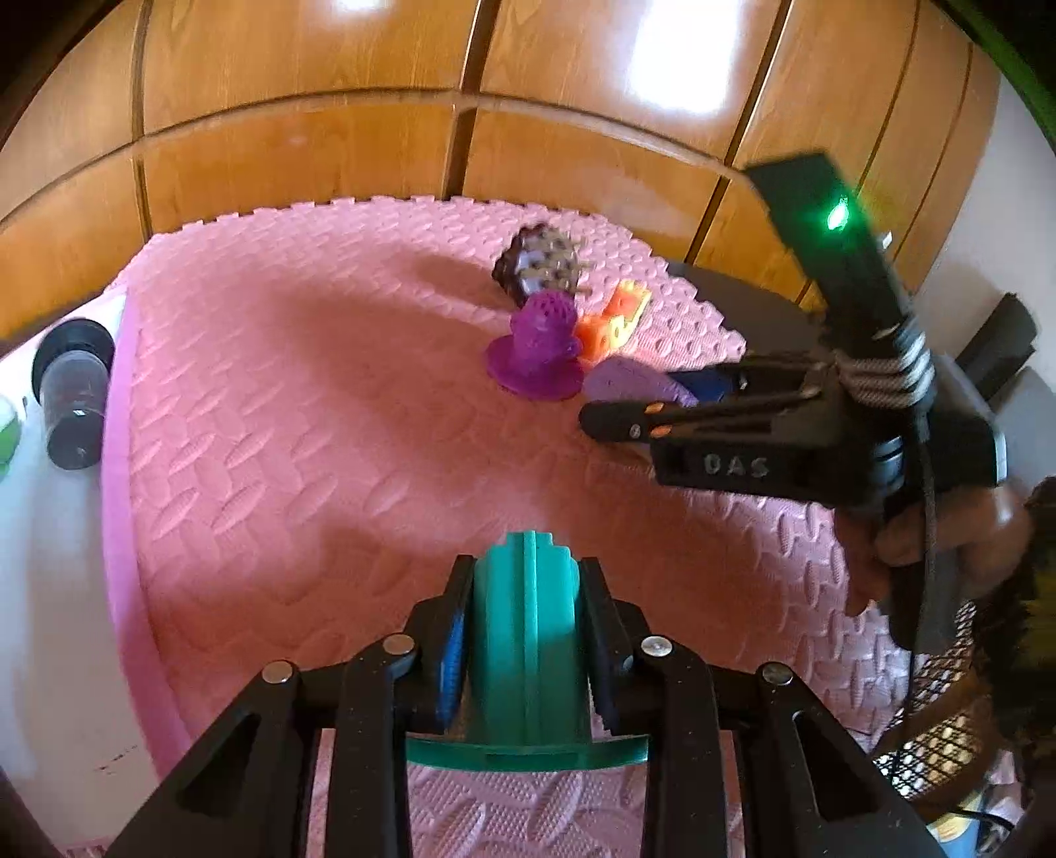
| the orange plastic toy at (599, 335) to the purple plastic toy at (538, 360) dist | 0.042 m |
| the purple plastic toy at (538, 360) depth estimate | 0.202 m |
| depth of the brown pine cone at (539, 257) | 0.225 m |
